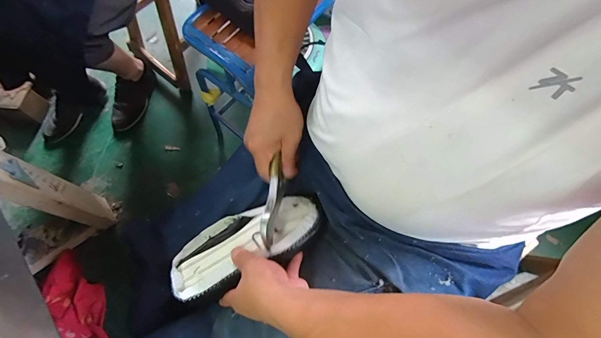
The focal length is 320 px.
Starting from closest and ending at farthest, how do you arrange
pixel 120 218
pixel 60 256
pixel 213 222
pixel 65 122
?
pixel 213 222 → pixel 60 256 → pixel 120 218 → pixel 65 122

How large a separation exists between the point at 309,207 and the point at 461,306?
233mm

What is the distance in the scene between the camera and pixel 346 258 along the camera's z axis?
0.409 meters

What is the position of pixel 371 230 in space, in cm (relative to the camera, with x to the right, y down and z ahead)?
(8.8, 7.7, 39.4)

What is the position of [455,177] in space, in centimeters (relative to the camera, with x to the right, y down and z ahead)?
(11.0, 0.6, 22.4)

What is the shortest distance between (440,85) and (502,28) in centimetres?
4.9

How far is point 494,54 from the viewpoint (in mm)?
173

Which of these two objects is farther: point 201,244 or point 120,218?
point 120,218

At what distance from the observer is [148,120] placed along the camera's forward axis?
1.204 metres

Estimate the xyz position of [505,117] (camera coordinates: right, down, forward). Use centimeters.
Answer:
(11.3, -2.8, 17.4)

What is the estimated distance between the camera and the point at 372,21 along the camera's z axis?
10.36 inches

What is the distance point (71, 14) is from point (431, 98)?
2.690 ft

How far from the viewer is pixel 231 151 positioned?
1115 mm

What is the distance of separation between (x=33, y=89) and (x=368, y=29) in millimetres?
1441

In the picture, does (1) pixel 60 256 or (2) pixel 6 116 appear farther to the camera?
(2) pixel 6 116

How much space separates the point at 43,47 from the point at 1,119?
0.324m

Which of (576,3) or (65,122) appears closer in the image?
(576,3)

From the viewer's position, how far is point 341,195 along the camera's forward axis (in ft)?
1.267

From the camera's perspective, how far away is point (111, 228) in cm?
101.6

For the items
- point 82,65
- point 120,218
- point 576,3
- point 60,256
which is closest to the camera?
point 576,3

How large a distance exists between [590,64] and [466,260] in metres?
0.298

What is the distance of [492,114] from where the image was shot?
0.180 meters

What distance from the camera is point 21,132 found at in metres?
1.194
